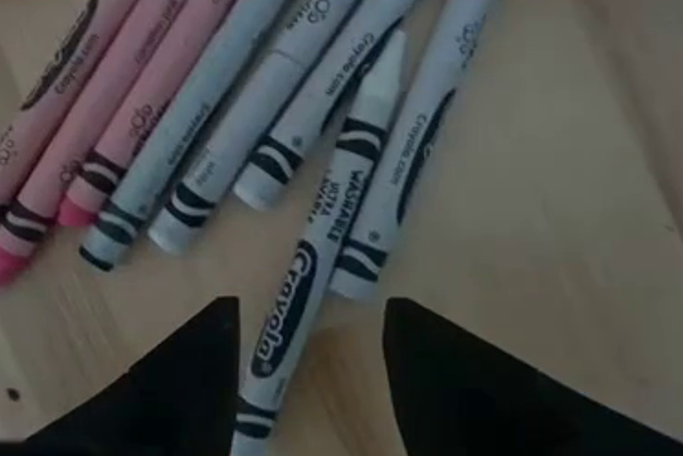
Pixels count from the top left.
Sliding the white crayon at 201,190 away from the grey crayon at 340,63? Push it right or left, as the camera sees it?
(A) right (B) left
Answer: B
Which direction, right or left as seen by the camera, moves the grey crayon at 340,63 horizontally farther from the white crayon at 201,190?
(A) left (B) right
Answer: B
